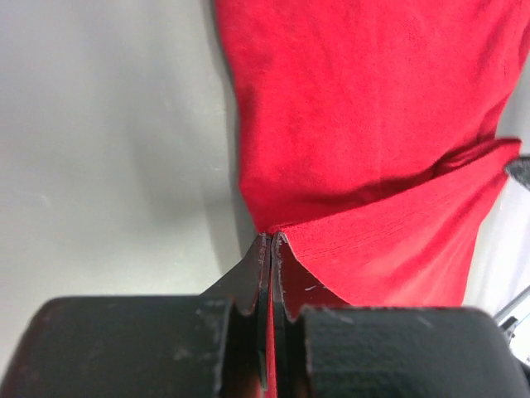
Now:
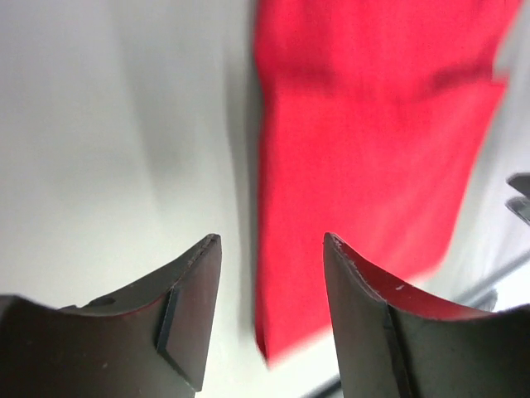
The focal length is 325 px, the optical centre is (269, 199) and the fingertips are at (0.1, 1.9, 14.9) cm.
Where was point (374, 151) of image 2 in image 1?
[378, 249]
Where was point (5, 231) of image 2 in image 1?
out of view
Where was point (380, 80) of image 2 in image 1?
[379, 182]
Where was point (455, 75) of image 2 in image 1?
[457, 152]
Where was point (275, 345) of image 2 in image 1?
out of view
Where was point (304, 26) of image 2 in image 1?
[293, 154]
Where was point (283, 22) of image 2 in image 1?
[271, 157]
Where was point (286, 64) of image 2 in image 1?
[278, 197]
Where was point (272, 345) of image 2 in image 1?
out of view
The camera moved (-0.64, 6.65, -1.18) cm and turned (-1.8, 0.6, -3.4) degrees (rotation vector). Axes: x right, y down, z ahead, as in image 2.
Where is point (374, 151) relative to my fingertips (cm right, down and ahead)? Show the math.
Same point in image 1: (378, 249)
Lens distortion: small
Corrected for the turn = (378, 249) rotated by (1.8, -0.6, 3.4) degrees = (371, 245)
Parallax in y = 245 - 151 = 94 px
Pixels from centre = 245 - 199 = 46 px
Depth = (focal length * move down - pixels from centre * move ahead) / parallax = (325 * 6.65 - 46 * (-1.18)) / 94 = (2161.25 - (-54.28)) / 94 = 2215.53 / 94 = 23.6 cm
Right of the camera = (x - centre x) * depth / focal length = (374 - 269) * 23.6 / 325 = 7.6 cm
Down from the camera = (y - centre y) * depth / focal length = (151 - 199) * 23.6 / 325 = -3.5 cm
From the fingertips = (right, down, depth) - fingertips = (7.6, -3.5, 23.6) - (0.1, 1.9, 14.9) = (7.5, -5.4, 8.7) cm
Would the fingertips close on that exact spot? no
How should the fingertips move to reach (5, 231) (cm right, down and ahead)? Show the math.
Same point in image 1: out of view, so can't triangulate
Depth: about 14.7 cm
Right of the camera: about -12.1 cm
Down from the camera: about 1.5 cm
From the fingertips = (right, down, depth) - fingertips = (-12.1, 1.5, 14.7) - (0.1, 1.9, 14.9) = (-12.2, -0.4, -0.2) cm
Would the fingertips close on that exact spot? no
